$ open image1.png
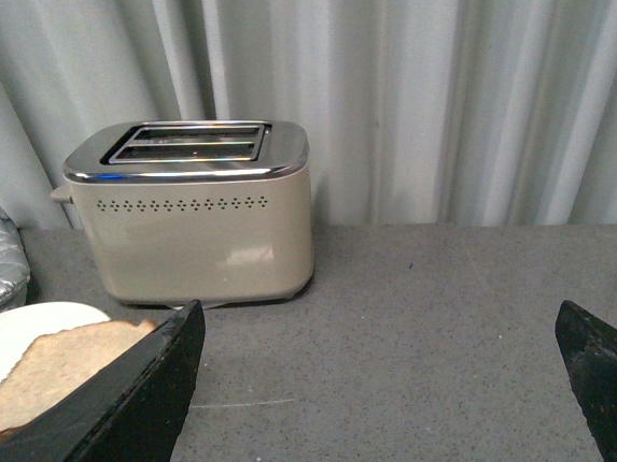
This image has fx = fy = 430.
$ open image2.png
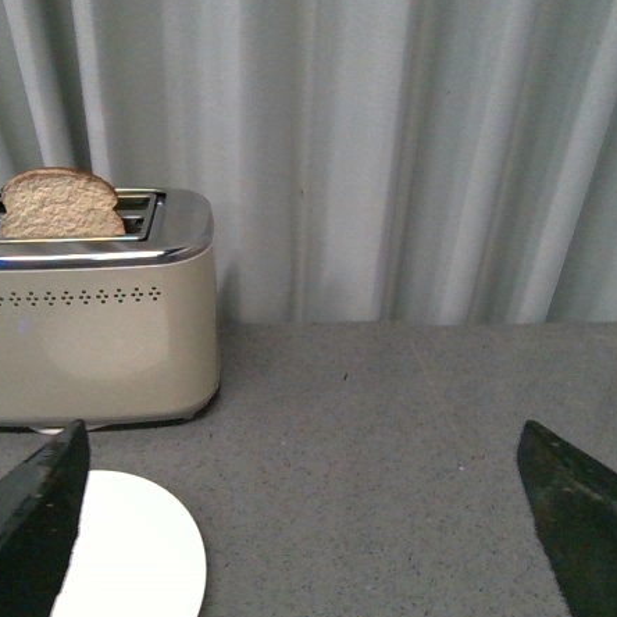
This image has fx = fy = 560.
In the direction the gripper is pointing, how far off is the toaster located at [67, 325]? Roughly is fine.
0.30 m.
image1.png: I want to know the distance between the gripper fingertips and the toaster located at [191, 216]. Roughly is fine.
0.37 m.
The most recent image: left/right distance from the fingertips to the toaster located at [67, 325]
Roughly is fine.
Left 0.15 m.
